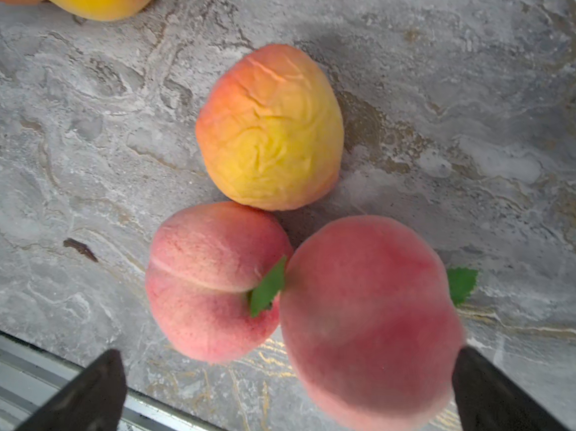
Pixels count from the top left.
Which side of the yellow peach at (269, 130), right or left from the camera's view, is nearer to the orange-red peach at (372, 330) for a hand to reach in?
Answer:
right
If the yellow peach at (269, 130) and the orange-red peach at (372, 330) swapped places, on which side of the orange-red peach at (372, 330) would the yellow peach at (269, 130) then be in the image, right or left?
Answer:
right
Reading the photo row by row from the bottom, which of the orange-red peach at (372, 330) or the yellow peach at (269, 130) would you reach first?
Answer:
the orange-red peach
